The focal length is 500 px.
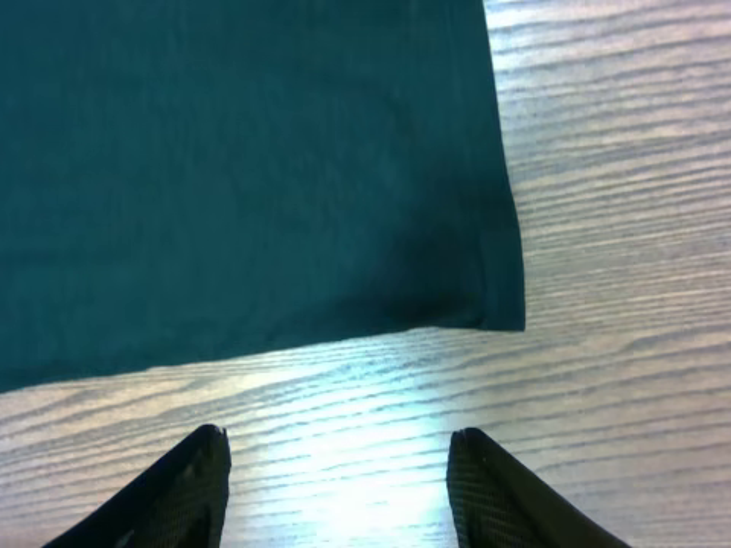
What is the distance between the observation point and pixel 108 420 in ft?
0.944

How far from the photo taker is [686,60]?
0.220 m

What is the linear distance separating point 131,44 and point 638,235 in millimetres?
262

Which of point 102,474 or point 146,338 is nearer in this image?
point 146,338

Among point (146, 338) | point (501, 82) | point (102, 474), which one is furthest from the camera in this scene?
point (102, 474)

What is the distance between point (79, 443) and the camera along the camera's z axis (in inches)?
11.54

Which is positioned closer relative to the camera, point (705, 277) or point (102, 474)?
point (705, 277)

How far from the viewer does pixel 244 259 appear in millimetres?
258

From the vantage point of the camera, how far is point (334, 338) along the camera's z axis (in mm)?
264

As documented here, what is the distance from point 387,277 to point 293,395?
0.085 meters

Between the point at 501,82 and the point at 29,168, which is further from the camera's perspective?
the point at 29,168

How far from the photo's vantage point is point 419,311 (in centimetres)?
25.6

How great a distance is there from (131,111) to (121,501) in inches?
9.14

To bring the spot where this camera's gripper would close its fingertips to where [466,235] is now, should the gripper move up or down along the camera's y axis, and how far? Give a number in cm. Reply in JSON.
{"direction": "up", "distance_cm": 5.3}

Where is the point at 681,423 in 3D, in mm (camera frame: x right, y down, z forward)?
(159, 76, 258)

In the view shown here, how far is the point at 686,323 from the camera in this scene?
9.69 inches

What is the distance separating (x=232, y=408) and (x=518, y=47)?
0.774 ft

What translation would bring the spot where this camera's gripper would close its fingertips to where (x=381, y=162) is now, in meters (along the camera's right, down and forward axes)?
(0.013, -0.089, 0.146)

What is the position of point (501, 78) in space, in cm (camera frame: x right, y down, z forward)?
(6.2, -8.9, 22.8)

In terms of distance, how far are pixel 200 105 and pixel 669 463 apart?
0.301 m

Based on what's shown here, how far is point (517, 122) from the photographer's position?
23.2 centimetres

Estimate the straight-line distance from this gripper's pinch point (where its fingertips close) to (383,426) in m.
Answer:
0.185

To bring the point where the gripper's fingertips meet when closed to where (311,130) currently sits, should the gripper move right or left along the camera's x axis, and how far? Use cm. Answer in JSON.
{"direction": "left", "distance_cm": 2.1}

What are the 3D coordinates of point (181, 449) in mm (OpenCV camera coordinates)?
(-30, 29, 78)

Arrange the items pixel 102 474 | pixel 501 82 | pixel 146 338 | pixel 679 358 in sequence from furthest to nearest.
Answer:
pixel 102 474 > pixel 146 338 > pixel 679 358 > pixel 501 82

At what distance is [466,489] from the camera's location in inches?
3.44

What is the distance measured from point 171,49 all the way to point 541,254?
0.207 metres
